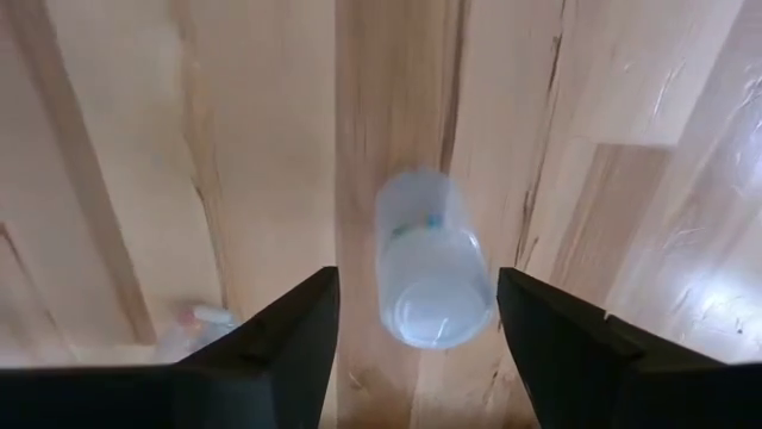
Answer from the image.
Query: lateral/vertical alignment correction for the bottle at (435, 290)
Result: It needs 0.4 cm right and 0.5 cm down.
